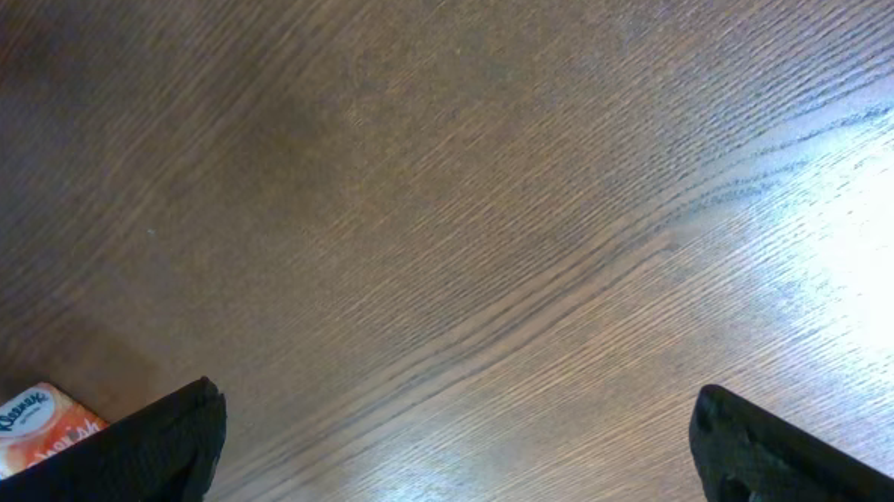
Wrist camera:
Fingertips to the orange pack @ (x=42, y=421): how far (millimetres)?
303 mm
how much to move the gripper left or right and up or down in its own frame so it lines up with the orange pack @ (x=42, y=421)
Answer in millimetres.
left by 234 mm, down by 142 mm
